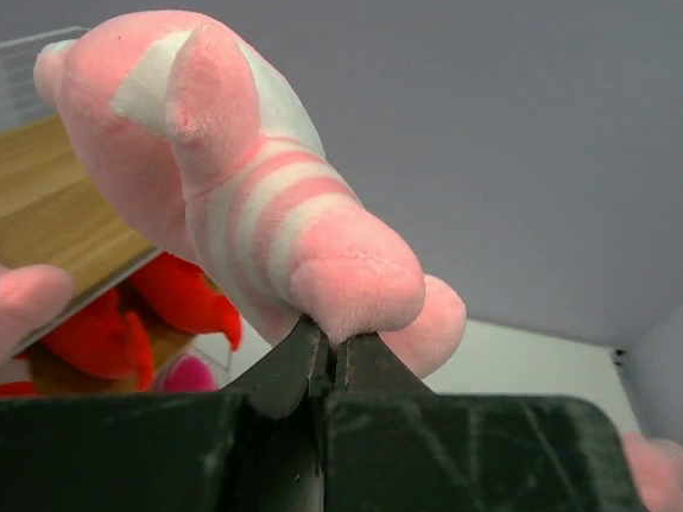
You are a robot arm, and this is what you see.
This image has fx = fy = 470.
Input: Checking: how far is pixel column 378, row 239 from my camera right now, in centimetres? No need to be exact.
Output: 12 centimetres
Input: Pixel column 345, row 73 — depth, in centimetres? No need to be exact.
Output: 62 centimetres
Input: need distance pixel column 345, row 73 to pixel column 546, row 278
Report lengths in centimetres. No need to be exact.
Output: 54 centimetres
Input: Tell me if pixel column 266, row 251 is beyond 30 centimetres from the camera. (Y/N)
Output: N
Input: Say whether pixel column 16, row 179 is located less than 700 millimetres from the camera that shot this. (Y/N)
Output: Y
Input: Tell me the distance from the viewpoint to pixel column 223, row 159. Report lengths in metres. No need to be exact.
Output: 0.14 metres
